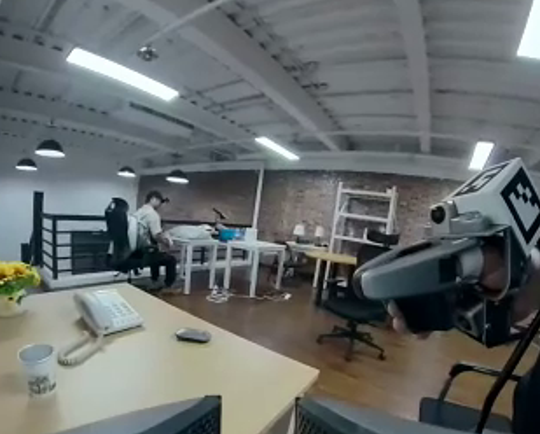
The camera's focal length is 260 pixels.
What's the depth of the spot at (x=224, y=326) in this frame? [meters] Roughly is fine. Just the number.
2.5
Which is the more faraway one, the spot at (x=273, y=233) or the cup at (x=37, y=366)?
spot at (x=273, y=233)
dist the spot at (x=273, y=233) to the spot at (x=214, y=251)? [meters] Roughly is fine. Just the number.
2.2
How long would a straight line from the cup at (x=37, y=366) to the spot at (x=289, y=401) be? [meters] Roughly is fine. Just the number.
0.5
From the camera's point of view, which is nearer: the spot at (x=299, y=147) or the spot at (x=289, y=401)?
spot at (x=289, y=401)
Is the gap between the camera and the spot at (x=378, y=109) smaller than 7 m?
Yes.
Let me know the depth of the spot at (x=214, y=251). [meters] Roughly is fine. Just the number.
3.9
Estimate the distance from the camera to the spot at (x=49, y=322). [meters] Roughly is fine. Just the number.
0.6
